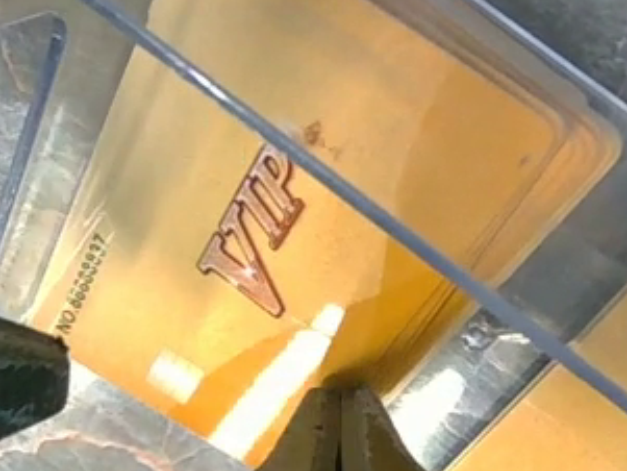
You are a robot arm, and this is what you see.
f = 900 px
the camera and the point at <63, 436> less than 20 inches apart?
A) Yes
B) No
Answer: A
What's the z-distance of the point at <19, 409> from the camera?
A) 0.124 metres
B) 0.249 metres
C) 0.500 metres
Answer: A
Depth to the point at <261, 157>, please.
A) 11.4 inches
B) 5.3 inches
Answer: B
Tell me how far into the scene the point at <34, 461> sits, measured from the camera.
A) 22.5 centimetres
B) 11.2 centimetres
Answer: A
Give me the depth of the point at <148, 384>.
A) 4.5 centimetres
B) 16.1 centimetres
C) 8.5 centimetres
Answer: B
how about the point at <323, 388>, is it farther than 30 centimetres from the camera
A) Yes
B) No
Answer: B
